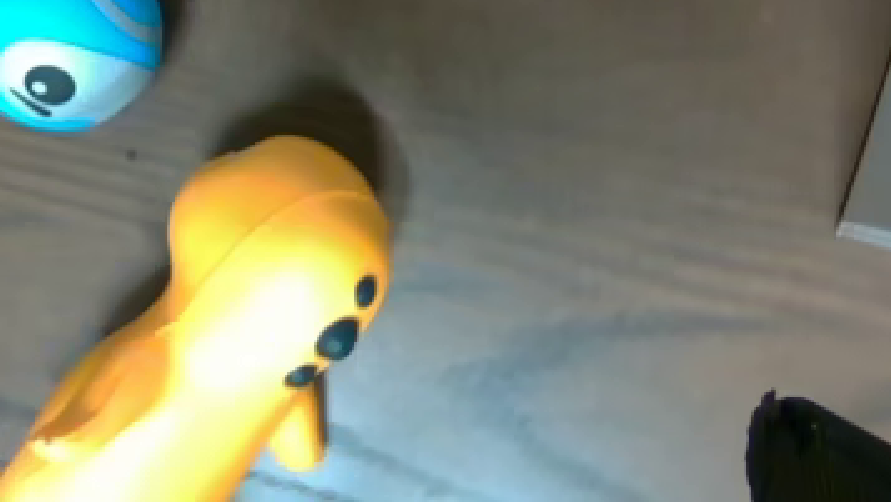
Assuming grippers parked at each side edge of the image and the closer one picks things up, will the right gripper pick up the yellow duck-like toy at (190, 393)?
No.
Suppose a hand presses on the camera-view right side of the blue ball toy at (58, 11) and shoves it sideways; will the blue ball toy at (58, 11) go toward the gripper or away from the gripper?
Away from the gripper.
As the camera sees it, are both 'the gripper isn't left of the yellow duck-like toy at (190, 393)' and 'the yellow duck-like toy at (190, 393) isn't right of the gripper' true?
Yes.
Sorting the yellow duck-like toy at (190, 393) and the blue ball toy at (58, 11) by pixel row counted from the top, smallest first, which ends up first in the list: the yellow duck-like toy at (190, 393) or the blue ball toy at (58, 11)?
The blue ball toy.
